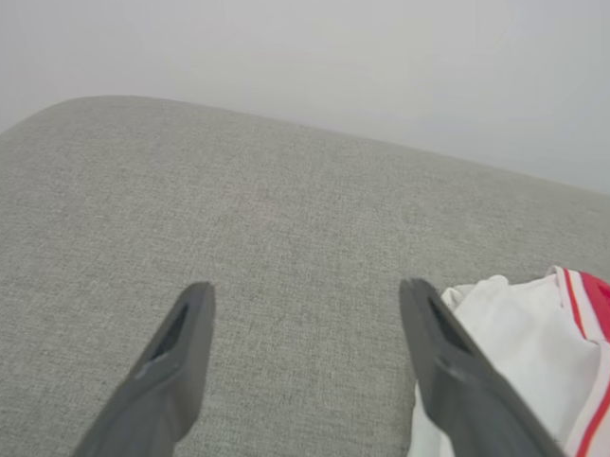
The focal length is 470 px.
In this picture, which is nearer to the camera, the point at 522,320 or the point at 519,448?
the point at 519,448

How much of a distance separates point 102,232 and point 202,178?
8.2 centimetres

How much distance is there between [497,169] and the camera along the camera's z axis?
1.351ft

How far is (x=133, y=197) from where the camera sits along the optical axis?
0.31 m

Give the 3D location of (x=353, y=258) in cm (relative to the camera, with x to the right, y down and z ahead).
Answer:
(2.9, 1.8, 27.6)

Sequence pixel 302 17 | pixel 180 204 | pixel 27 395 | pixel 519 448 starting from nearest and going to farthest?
pixel 519 448 → pixel 27 395 → pixel 180 204 → pixel 302 17

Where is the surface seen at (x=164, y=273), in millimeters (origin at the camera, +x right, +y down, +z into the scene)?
(-77, 25, 255)

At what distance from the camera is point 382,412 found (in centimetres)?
20.2

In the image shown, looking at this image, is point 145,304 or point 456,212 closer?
point 145,304

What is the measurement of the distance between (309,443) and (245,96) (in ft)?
1.51

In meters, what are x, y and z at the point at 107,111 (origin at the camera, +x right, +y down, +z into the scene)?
(-0.179, -0.106, 0.420)

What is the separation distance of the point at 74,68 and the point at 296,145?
0.36 meters

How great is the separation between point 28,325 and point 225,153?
19.3cm

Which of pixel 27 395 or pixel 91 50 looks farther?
pixel 91 50

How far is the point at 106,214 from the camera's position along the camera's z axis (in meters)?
0.29

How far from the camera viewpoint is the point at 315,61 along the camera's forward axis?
53.3cm

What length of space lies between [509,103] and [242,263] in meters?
0.42

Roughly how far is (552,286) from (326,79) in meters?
0.37

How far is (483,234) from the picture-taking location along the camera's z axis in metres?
0.31

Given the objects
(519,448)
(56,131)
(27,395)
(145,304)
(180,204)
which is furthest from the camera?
(56,131)

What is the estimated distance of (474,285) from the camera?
0.865 ft

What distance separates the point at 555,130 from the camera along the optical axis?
0.55m

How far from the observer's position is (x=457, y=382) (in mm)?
73
